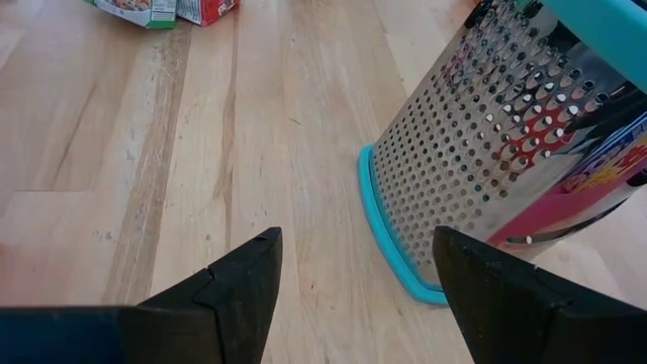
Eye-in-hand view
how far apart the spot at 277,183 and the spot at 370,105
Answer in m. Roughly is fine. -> 0.14 m.
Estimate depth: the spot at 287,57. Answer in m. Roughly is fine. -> 0.36 m.
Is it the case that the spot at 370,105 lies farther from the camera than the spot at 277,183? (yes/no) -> Yes.
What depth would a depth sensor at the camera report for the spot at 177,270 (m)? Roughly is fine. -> 0.21 m.
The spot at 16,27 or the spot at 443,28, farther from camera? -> The spot at 443,28.
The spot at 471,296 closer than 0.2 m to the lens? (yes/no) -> Yes.
